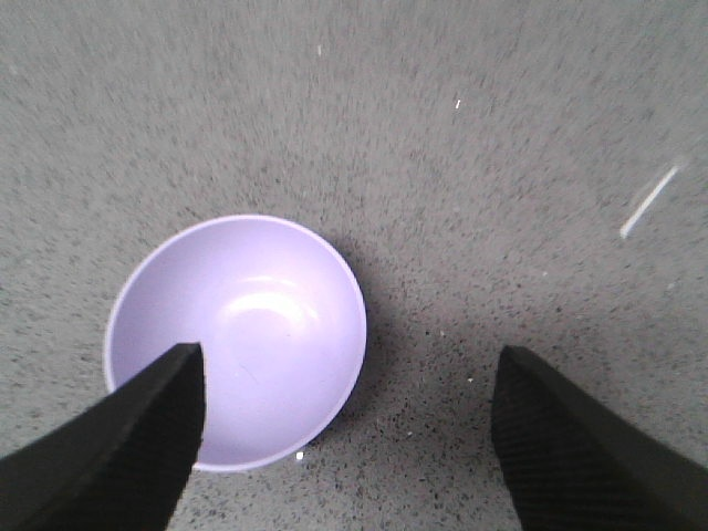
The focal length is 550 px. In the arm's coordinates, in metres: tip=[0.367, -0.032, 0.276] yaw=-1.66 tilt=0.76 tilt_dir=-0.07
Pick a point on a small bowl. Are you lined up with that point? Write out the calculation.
Small bowl: pixel (249, 287)
Where the gripper would land if lowered vertically: (349, 443)
Error right in the picture ≈ -0.061 m
Error up in the picture ≈ 0.088 m
Picture right, in the arm's axes = (cos(yaw), sin(yaw)) = (cos(-1.66), sin(-1.66)) = (-0.089, -0.996)
Picture up, in the arm's axes = (-sin(yaw), cos(yaw)) = (0.996, -0.089)
Move = error right · picture right + error up · picture up = -0.061 · (-0.089, -0.996) + 0.088 · (0.996, -0.089) = (0.093, 0.053) m
Goal = tip + move = (0.367, -0.032) + (0.093, 0.053) = (0.460, 0.021) m
Distance to move = √(0.093² + 0.053²) = 0.107 m
Lined up (within 0.02 m)? 0.107 ≥ 0.02, so no
